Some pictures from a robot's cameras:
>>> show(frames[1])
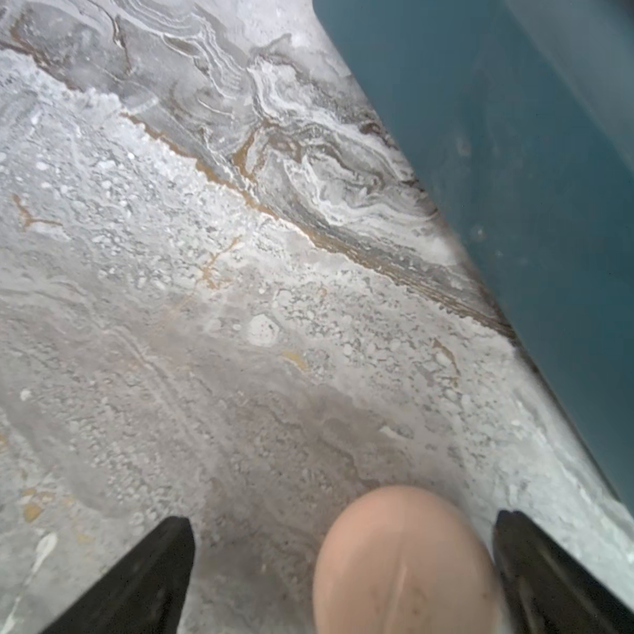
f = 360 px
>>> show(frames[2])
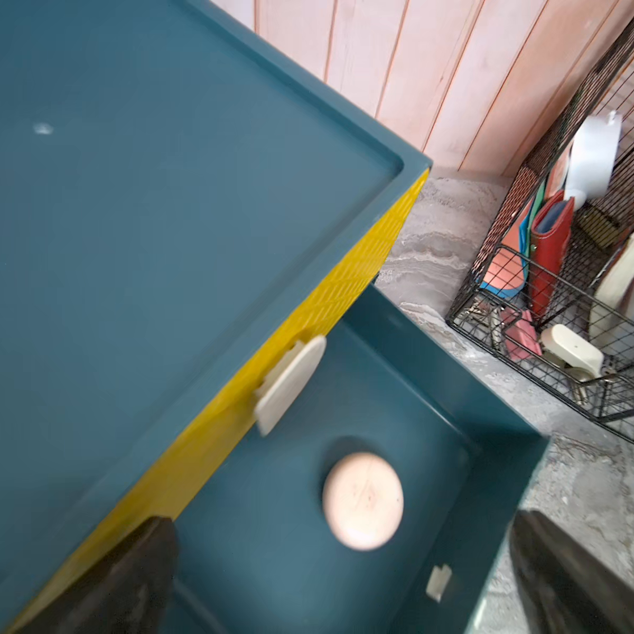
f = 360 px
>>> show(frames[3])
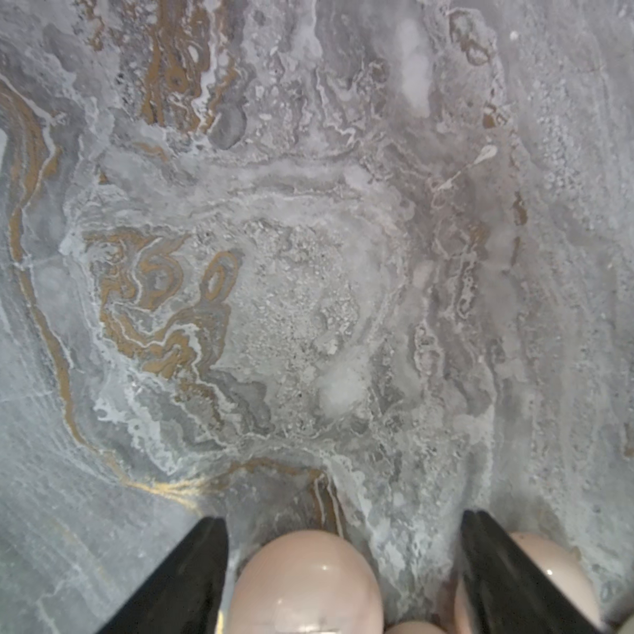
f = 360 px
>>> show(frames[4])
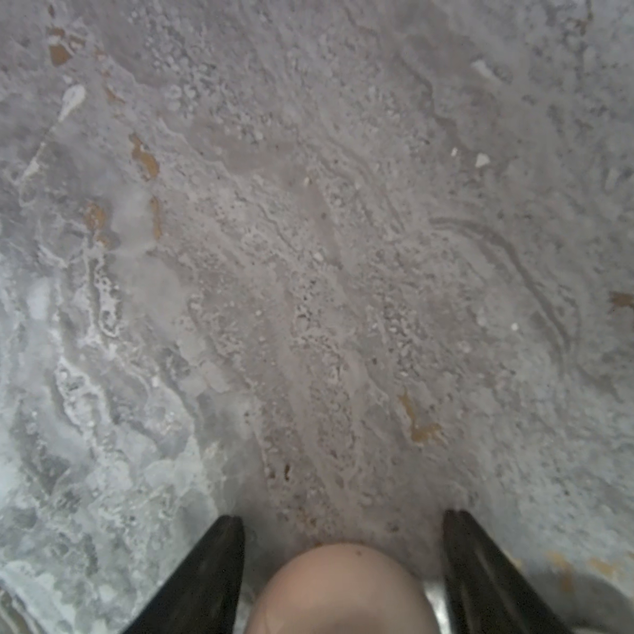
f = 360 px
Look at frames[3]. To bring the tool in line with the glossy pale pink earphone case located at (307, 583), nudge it left.
